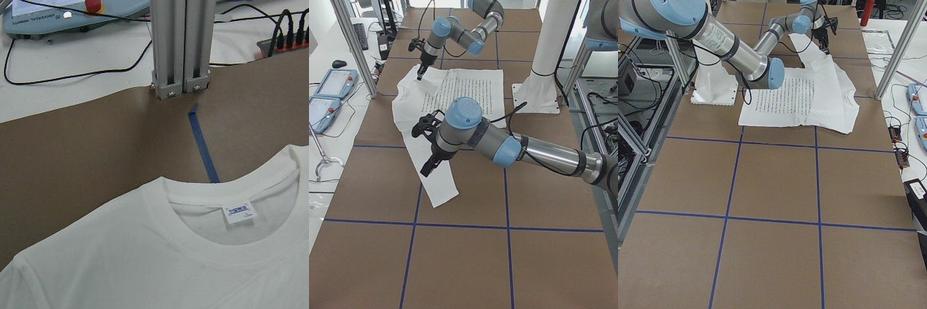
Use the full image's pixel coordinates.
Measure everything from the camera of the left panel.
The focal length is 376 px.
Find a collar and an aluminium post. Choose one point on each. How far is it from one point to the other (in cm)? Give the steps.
Collar: pixel (237, 215), depth ≈ 40.0 cm
Aluminium post: pixel (182, 48), depth ≈ 41.0 cm
Difference across the image ≈ 19.1 cm
Depth difference = 41.0 − 40.0 = 1.0 cm
Distance = √(difference across the image² + depth difference²) = √(19.1² + 1.0²) = 19.1 cm
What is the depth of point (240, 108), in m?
0.460
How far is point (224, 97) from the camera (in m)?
0.470
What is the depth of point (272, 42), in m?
0.582
